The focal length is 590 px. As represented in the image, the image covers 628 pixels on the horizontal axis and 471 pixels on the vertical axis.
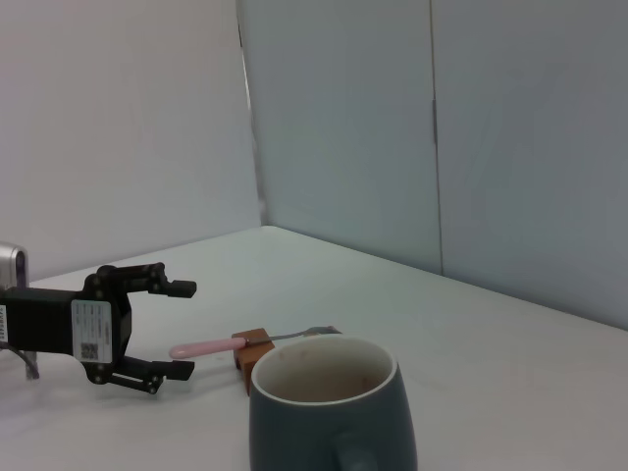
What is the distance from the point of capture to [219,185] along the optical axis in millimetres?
972

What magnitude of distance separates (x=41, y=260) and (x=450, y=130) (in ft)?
1.91

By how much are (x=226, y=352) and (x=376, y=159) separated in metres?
0.33

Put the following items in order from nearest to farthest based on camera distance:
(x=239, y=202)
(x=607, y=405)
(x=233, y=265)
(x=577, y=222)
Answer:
(x=607, y=405)
(x=577, y=222)
(x=233, y=265)
(x=239, y=202)

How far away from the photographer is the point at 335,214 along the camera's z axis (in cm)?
86.6

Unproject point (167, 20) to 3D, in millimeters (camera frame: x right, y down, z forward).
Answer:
(-225, -318, 878)

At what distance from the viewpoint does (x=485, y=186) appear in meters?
0.63

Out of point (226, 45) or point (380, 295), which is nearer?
point (380, 295)

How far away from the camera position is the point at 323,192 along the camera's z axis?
2.873 feet

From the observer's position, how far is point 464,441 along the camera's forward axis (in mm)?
393

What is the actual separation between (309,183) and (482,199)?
0.33m

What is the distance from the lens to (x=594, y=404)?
42.2cm

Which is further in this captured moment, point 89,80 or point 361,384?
point 89,80

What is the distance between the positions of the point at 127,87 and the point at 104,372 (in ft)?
1.72

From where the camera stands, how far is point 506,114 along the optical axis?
1.907 ft

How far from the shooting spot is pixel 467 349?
1.700ft

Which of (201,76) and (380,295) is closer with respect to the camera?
(380,295)

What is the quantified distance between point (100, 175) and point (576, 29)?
64.6 cm

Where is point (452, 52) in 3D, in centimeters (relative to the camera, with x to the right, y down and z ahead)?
(13.6, -19.0, 61.7)

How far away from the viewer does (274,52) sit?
0.89 metres

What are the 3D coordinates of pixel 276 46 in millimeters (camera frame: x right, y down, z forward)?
(-66, -282, 885)

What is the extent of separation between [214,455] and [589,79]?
42.1 cm

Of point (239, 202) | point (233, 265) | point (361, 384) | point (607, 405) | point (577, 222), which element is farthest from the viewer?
point (239, 202)
